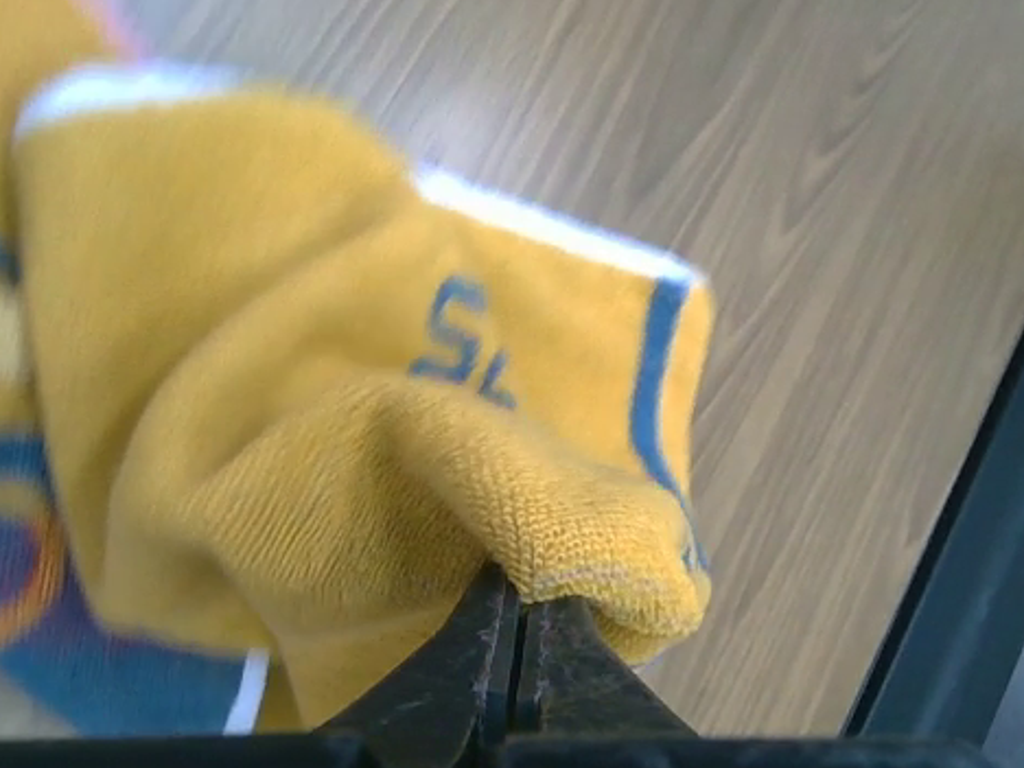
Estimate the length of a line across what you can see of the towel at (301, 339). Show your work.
Real size: about 13.8 cm
Edge pixels: (223, 667), (354, 120)
Apparent size = sqrt((354 - 223)^2 + (667 - 120)^2) = 562 px
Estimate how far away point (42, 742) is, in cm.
3.4
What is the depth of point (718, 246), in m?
0.307
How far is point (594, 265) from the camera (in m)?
0.273
